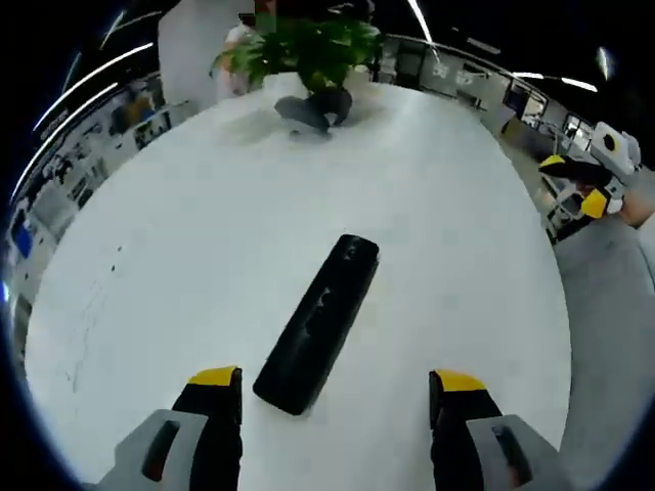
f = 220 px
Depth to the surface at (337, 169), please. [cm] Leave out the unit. 28.2
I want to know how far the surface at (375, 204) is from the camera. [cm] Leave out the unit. 24.0
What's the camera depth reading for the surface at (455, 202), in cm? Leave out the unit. 25.5
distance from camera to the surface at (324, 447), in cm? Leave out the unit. 10.6
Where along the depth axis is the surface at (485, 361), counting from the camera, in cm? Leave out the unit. 13.9
